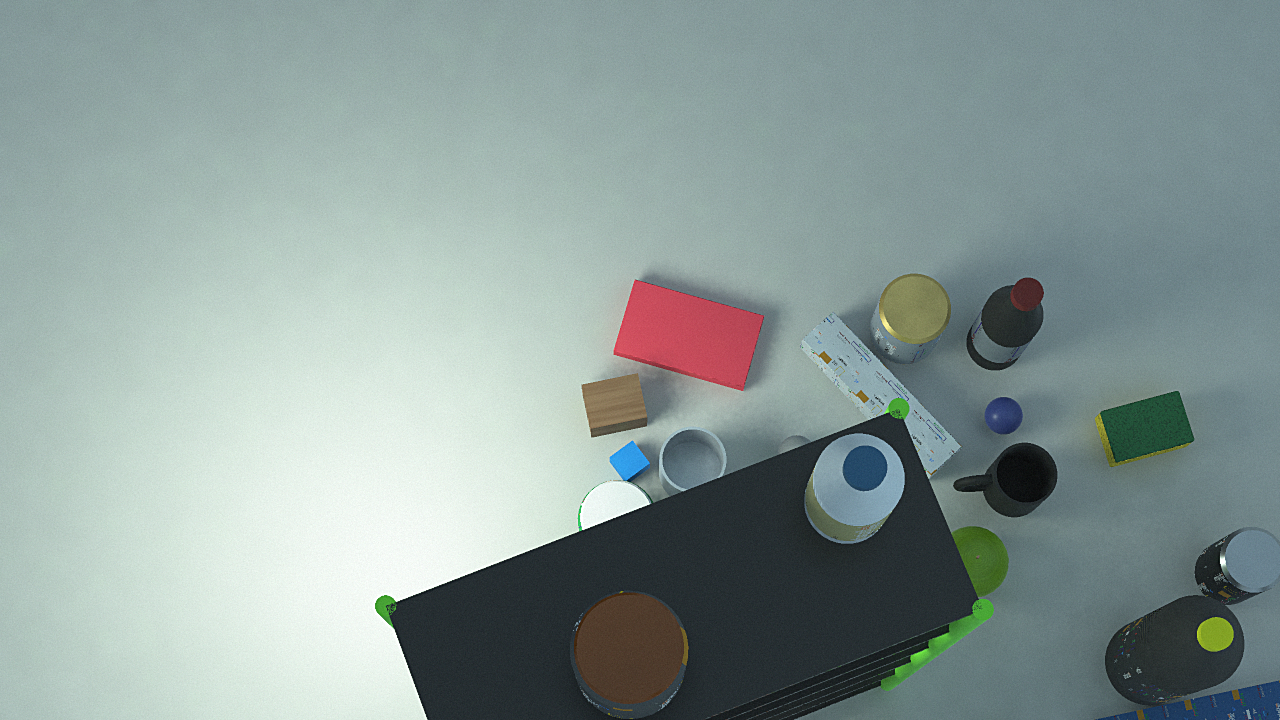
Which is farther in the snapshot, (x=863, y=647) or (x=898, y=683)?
(x=898, y=683)

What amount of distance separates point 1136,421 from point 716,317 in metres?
0.45

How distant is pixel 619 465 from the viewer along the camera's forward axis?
2.52m

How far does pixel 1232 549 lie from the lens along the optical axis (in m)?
2.41

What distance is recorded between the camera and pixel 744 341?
255.8 cm

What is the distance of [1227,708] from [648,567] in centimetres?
92.4

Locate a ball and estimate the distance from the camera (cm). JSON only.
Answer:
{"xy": [1003, 415], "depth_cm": 252.4}

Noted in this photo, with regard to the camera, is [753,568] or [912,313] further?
[912,313]

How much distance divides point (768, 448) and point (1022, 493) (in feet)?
0.89

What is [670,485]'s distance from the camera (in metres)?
2.48

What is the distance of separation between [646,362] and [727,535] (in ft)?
2.51

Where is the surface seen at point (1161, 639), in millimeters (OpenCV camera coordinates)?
(489, 262, 2270)

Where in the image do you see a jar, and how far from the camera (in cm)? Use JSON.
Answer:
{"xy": [629, 654], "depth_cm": 166.6}

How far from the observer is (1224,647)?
220.3 centimetres

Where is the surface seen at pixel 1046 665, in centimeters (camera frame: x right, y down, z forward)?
(42.1, 31.7, 250.9)

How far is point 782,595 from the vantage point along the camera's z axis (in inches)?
71.13

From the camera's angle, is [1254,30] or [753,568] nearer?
[753,568]

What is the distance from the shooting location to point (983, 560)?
2.46m

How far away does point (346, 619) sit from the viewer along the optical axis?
8.265 feet
